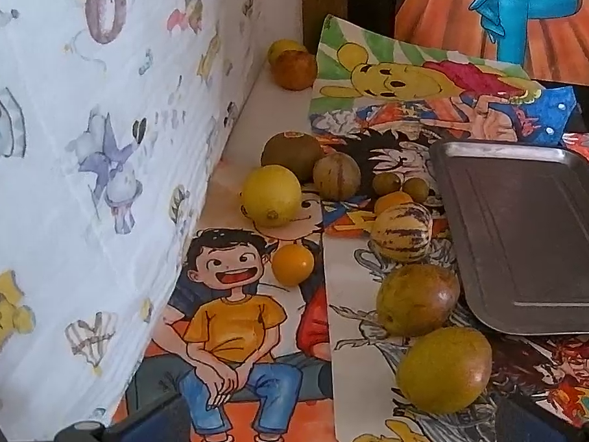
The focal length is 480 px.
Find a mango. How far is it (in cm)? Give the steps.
Location: (443, 368)
Opposite edges: (396, 370), (491, 370)
Size in pixels = 491 - 396 = 95 px
Actual size ≈ 6.0 cm
Distance = focal length * actual size / size in pixels = 480 * 6.0 / 95 = 30.3 cm
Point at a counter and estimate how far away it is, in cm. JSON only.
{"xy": [268, 102], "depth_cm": 64.0}
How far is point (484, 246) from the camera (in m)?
0.428
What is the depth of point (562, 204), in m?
0.479
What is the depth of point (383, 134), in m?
0.577
